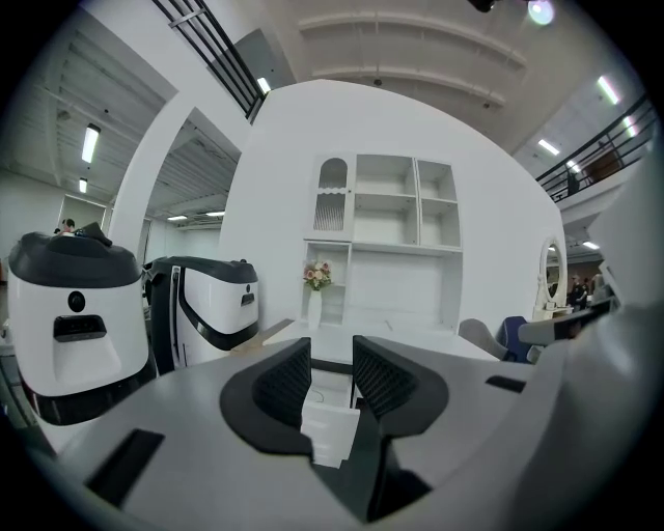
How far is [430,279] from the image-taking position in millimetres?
1038

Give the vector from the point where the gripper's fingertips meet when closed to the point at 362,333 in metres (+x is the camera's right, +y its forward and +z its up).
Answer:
(0.158, 0.686, -0.320)

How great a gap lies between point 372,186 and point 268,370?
1.346 m

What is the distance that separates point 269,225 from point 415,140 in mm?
1571

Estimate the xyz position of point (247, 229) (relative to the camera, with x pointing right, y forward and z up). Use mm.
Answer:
(-788, 1349, 324)

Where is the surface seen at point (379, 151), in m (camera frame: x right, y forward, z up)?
(0.419, 1.182, 0.994)

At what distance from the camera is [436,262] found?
103.7 cm

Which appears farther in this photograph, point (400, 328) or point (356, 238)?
point (356, 238)

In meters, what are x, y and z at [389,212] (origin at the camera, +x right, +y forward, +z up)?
(0.440, 1.123, 0.398)

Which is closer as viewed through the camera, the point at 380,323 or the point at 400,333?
the point at 400,333

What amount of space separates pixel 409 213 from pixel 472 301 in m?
0.852

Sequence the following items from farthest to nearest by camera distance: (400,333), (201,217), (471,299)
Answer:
(201,217), (471,299), (400,333)

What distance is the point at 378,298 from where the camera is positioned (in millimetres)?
1093

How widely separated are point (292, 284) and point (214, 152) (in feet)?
7.697

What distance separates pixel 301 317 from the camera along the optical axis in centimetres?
92.2

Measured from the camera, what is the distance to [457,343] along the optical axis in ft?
2.053

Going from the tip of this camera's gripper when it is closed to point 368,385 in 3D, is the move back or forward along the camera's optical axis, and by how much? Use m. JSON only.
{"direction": "back", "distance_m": 0.022}

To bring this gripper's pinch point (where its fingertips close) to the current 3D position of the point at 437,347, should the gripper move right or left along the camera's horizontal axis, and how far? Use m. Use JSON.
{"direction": "right", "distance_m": 0.483}

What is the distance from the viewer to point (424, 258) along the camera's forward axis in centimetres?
105.6

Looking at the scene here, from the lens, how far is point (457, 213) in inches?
32.80

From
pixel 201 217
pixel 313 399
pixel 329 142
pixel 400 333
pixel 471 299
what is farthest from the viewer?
pixel 201 217

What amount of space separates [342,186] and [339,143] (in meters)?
0.707

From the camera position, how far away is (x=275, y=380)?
0.228 feet

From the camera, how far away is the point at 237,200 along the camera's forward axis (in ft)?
4.652

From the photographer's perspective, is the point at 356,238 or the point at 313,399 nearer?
the point at 313,399

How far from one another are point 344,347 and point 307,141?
1759 millimetres

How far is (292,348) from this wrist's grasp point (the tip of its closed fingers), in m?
0.038
